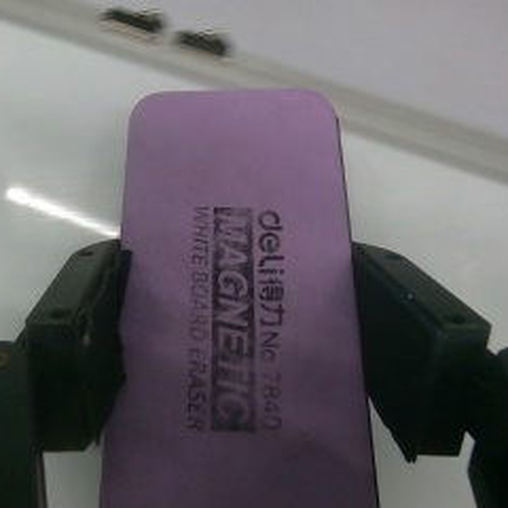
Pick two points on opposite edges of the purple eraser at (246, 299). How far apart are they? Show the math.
Real size ≈ 4.1 cm
Edge pixels: (128, 299), (352, 299)
Apparent size = 352 − 128 = 224 px
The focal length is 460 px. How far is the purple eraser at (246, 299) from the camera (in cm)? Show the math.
Depth = focal length × real size ÷ apparent size = 460 × 4.1 ÷ 224 = 8.4 cm
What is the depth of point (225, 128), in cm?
9.5
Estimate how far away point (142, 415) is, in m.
0.08
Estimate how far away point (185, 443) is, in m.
0.08
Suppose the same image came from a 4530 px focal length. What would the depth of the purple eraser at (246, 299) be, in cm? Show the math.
Depth = focal length × real size ÷ apparent size = 4530 × 4.1 ÷ 224 = 82.9 cm
